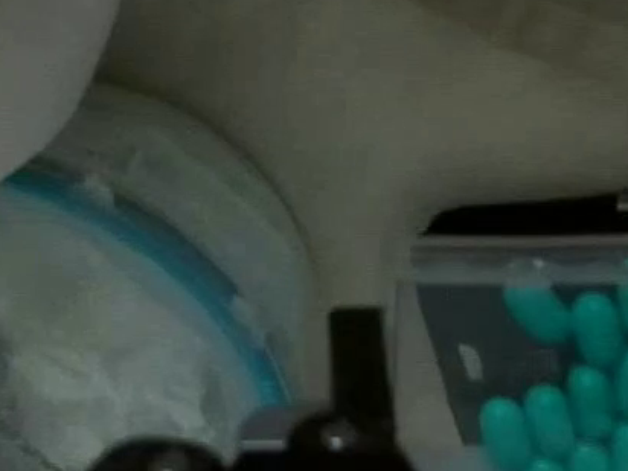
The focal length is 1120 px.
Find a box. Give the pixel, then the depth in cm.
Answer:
[551,387], 16.2 cm

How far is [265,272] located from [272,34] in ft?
0.224

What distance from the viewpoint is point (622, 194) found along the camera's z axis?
1.026 feet

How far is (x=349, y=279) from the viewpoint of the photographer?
0.356 m

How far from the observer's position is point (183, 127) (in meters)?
0.323

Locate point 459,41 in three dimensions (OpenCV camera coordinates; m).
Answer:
(0.039, -0.052, 0.303)

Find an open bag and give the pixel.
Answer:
(276, 40)

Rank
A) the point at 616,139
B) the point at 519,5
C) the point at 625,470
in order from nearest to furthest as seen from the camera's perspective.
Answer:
the point at 625,470
the point at 519,5
the point at 616,139

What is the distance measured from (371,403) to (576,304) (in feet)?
0.140

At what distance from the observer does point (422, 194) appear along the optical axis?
0.333 metres

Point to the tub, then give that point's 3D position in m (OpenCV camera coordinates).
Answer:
(48, 342), at (-0.077, 0.031, 0.324)

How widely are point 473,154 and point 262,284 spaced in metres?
0.073

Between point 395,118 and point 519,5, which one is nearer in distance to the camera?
point 519,5

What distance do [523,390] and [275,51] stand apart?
178 mm

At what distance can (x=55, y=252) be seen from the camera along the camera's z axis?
0.308 meters

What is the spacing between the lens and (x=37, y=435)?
345mm

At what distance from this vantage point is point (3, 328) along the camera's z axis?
327 millimetres

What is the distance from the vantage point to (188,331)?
301 millimetres

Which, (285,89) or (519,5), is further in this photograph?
(285,89)

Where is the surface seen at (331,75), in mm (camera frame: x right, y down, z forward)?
(5, -45, 319)
